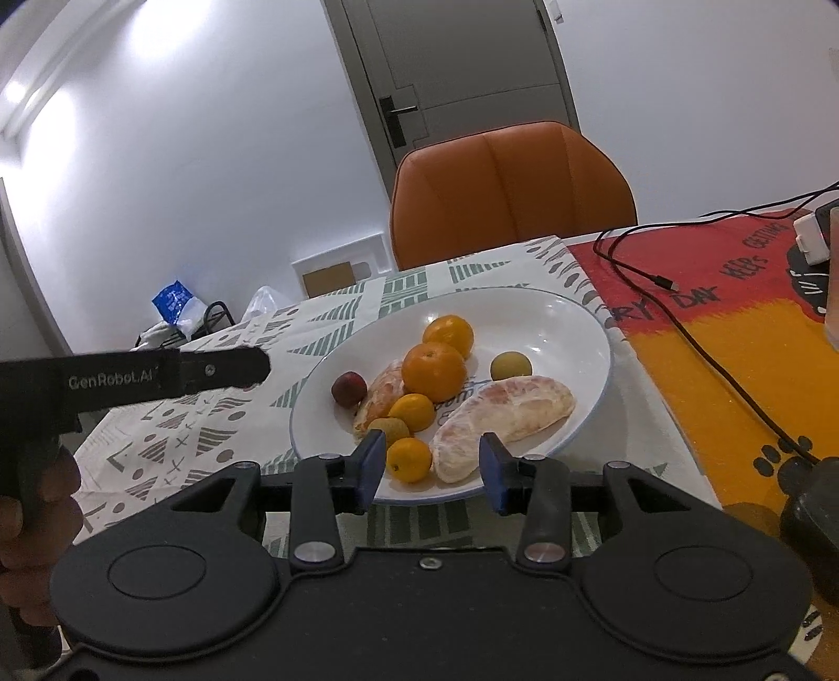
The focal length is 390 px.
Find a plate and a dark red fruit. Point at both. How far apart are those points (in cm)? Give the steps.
Plate: at (577, 325), depth ≈ 23.9 cm
Dark red fruit: at (349, 388), depth ≈ 26.0 cm
Offset across the image ≈ 15.4 cm
Depth offset = 26.0 − 23.9 = 2.1 cm
Total distance = √(offset across the image² + depth offset²) = √(15.4² + 2.1²) = 15.5 cm
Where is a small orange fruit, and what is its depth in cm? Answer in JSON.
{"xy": [410, 459], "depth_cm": 19.6}
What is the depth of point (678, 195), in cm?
96.0
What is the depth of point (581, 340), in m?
0.229
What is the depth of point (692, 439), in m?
0.177
